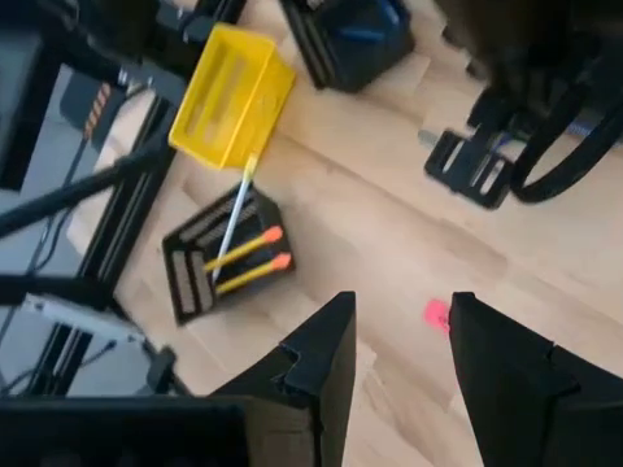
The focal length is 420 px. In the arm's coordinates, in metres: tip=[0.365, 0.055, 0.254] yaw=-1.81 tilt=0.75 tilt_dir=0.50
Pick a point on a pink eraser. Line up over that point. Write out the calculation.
Pink eraser: pixel (436, 313)
Where the gripper would land: (559, 307)
Gap right in the picture: about -0.100 m
Gap up in the picture: about -0.006 m
Picture right, in the arm's axes = (cos(yaw), sin(yaw)) = (cos(-1.81), sin(-1.81)) = (-0.237, -0.972)
Picture up, in the arm's axes = (-sin(yaw), cos(yaw)) = (0.972, -0.237)
Move = gap right * picture right + gap up * picture up = -0.100 * (-0.237, -0.972) + (-0.006) * (0.972, -0.237) = (0.018, 0.099) m
New position = tip + move = (0.365, 0.055) + (0.018, 0.099) = (0.383, 0.154) m
Distance to move = sqrt(0.018^2 + 0.099^2) = 0.101 m
Lined up before the move (within 0.02 m)? 0.101 >= 0.02, so no
